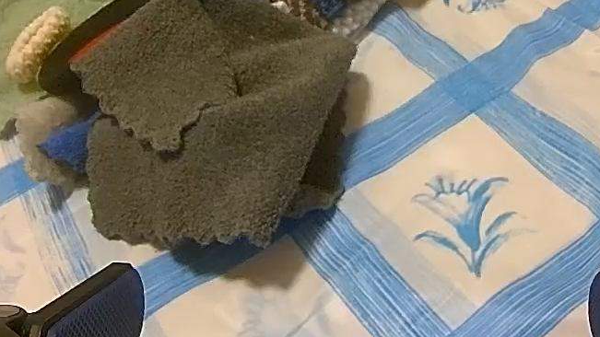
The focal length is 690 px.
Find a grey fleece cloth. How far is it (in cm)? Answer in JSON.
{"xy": [217, 135], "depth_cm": 29.1}
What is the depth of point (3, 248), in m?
0.322
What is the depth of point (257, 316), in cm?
28.2
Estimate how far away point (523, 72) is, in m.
0.363
